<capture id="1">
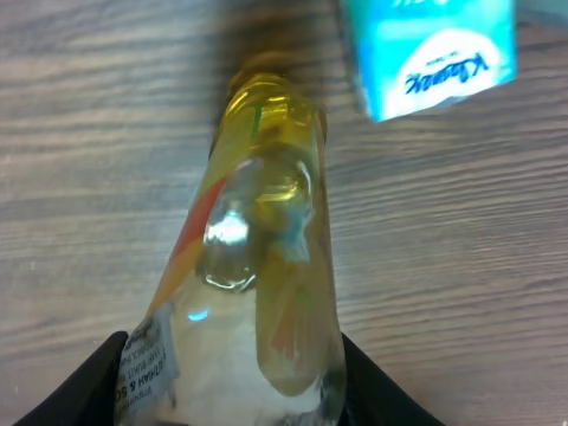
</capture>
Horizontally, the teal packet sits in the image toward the right.
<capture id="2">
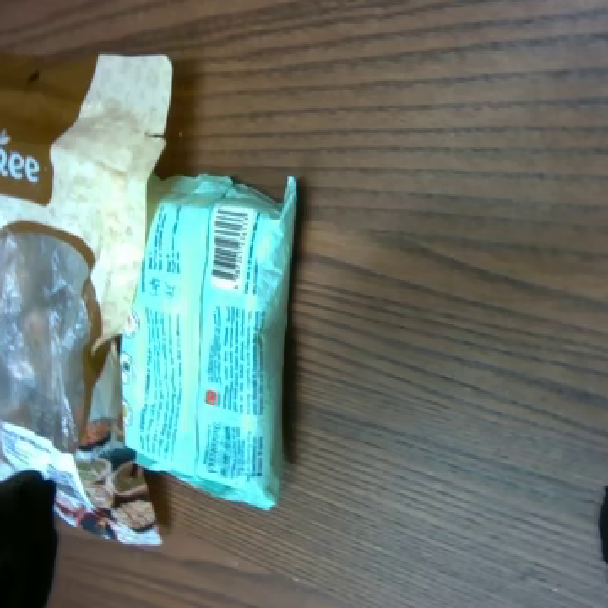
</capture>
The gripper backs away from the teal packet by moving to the right.
